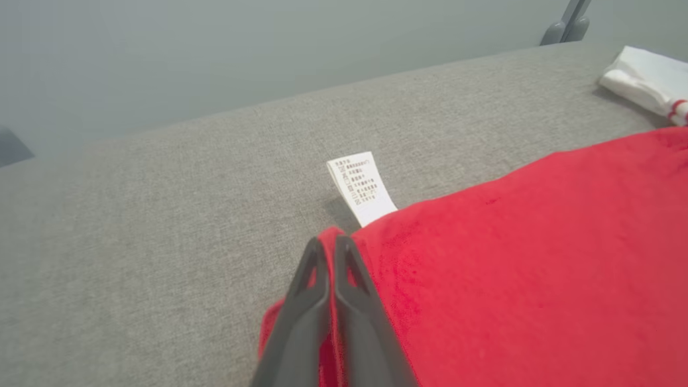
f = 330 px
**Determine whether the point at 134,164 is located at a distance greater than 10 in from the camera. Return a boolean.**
False

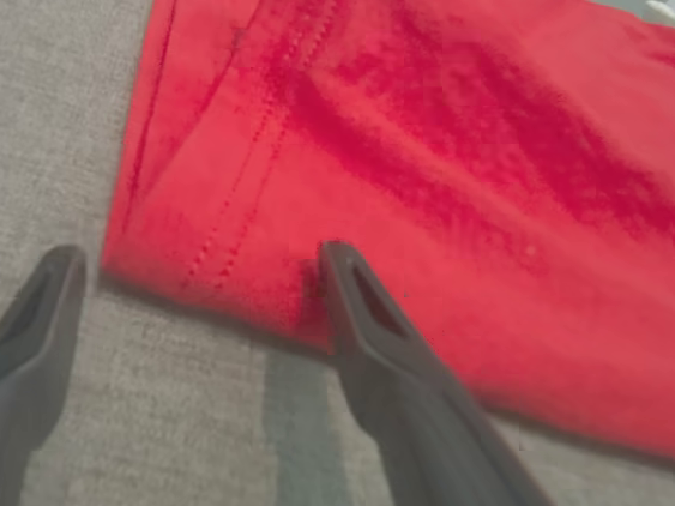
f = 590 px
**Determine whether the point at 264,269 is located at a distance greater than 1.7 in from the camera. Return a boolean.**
True

